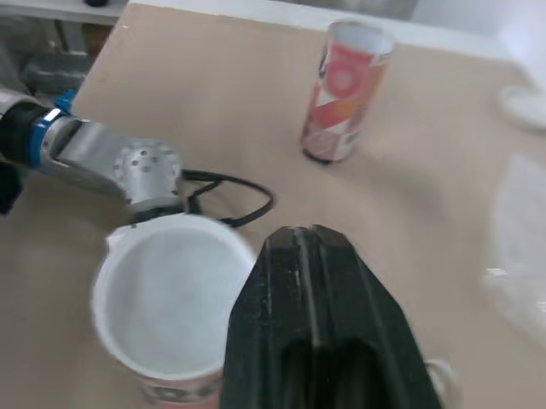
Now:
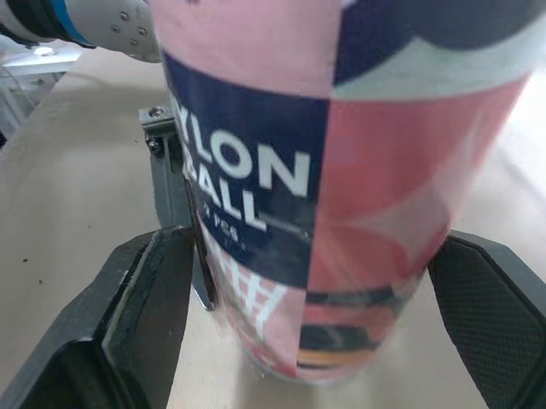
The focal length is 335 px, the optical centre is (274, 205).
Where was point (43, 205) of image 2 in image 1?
[33, 280]
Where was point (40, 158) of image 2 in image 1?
[31, 234]
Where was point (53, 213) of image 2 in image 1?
[40, 288]
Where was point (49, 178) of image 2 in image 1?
[37, 255]
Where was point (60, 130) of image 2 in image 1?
[46, 206]
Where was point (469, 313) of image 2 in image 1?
on the gripper
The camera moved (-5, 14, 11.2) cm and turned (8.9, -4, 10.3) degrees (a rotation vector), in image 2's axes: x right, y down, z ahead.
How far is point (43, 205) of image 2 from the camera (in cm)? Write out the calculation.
Same point in image 1: (33, 280)
Lens distortion: small
With the camera's turn undone = (33, 280) rotated by (-8.9, 4, -10.3) degrees = (76, 373)
Disparity in y = 373 - 205 = 168 px
Pixels from centre = 373 - 205 = 168 px
Depth = (focal length × move down - pixels from centre × move ahead) / disparity = (335 × 14 - 168 × 11.2) / 168 = (4690 - 1881.6) / 168 = 2808.4 / 168 = 16.7 cm
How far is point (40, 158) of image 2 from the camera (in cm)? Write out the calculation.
Same point in image 1: (31, 234)
Lens distortion: small
With the camera's turn undone = (31, 234) rotated by (-8.9, 4, -10.3) degrees = (71, 326)
Disparity in y = 326 - 158 = 168 px
Pixels from centre = 326 - 205 = 121 px
Depth = (focal length × move down - pixels from centre × move ahead) / disparity = (335 × 14 - 121 × 11.2) / 168 = (4690 - 1355.2) / 168 = 3334.8 / 168 = 19.9 cm
